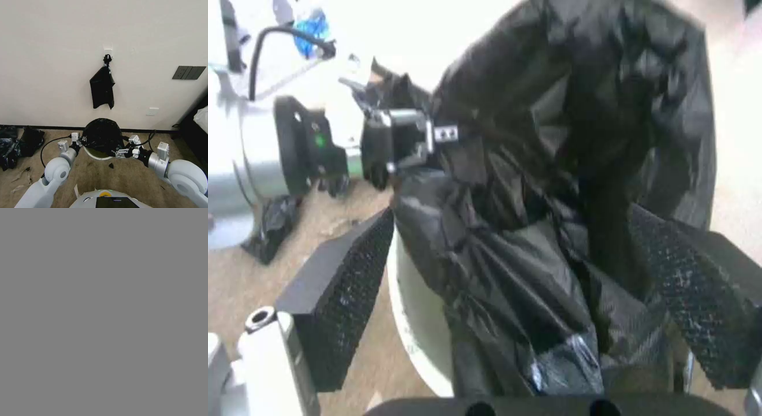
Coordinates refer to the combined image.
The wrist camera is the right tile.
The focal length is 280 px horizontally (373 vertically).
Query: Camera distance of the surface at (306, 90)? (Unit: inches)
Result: approx. 62 in
